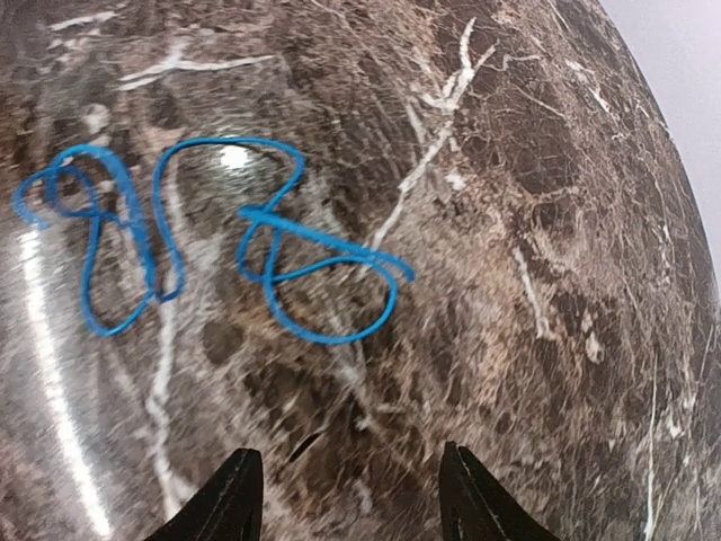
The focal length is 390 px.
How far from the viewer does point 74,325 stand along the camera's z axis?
0.120 metres

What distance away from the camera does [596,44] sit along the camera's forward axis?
0.212m

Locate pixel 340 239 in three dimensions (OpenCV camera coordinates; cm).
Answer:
(-0.3, -1.2, 14.7)

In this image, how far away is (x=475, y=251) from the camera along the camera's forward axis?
158 mm

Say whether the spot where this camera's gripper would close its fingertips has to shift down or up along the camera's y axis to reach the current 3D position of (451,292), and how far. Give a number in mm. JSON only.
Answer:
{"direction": "up", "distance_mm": 43}

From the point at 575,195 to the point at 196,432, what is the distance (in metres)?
0.207

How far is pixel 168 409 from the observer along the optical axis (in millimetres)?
123

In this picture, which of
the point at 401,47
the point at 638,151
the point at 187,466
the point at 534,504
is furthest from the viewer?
the point at 638,151

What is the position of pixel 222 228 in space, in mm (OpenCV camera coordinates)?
(-47, -16, 138)

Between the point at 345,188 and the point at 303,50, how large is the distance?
7.3 centimetres

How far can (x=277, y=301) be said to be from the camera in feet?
0.453

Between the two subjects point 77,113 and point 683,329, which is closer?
point 77,113

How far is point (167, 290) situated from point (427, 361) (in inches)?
4.02

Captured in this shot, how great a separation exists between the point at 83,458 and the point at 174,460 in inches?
1.52

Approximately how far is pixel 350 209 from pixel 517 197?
8.1 cm

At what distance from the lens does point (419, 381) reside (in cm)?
14.4

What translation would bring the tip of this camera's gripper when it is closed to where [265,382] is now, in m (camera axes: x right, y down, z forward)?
(-0.031, -0.012, 0.039)

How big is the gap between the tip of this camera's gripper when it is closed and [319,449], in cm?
4.3

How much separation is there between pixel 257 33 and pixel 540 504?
261 mm

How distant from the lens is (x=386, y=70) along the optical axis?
0.541 ft

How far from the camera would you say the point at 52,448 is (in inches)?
4.30

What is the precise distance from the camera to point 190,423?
0.408 feet

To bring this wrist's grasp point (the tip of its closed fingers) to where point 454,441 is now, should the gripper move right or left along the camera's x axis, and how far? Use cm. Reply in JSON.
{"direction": "right", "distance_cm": 4.2}

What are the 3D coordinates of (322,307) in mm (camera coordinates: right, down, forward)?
(-10, 13, 141)

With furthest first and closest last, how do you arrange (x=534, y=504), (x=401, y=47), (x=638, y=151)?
(x=638, y=151) > (x=401, y=47) > (x=534, y=504)

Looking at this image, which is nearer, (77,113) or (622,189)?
(77,113)

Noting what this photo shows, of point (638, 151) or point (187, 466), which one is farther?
point (638, 151)
